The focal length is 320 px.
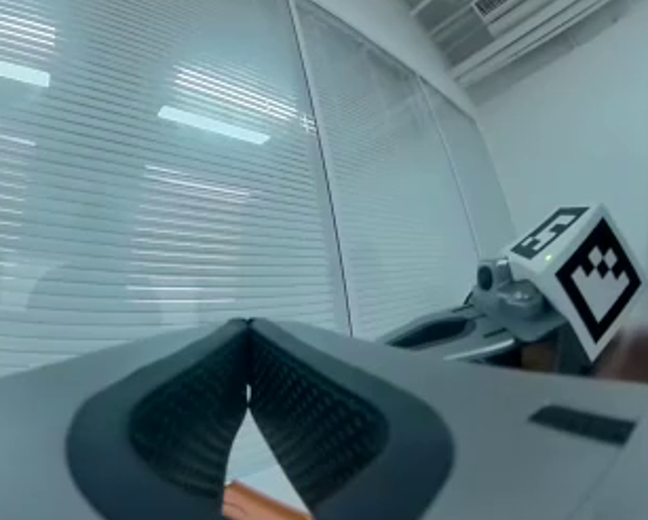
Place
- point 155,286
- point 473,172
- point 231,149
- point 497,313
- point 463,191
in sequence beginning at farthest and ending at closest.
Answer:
point 473,172
point 463,191
point 231,149
point 155,286
point 497,313

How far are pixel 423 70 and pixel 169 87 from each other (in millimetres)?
1829

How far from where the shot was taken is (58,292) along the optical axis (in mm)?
397

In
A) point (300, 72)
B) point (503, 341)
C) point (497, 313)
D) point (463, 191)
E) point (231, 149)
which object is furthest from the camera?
point (463, 191)

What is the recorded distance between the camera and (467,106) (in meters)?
2.42

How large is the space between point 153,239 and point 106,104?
0.959 ft

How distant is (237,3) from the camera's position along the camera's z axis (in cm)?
79.9

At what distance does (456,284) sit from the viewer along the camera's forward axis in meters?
1.39

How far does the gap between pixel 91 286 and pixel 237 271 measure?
287mm

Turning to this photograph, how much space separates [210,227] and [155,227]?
0.12 metres

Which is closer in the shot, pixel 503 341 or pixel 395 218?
pixel 503 341

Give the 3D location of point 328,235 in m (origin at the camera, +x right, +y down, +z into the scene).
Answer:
(0.012, -0.063, 0.865)

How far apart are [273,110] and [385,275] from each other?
59.4cm

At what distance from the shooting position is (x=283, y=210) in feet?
2.52

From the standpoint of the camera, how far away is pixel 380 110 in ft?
4.18

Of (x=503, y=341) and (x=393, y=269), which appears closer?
(x=503, y=341)

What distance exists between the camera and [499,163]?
100.08 inches

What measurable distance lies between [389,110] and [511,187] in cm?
167.5

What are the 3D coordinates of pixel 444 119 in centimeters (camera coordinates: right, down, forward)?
(79.7, -83.5, 189.5)

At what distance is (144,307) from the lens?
1.638 feet

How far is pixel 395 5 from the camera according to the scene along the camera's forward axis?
1.99 m

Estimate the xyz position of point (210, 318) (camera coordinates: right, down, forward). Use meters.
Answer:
(-0.208, 0.117, 0.590)

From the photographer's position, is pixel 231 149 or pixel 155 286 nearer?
pixel 155 286
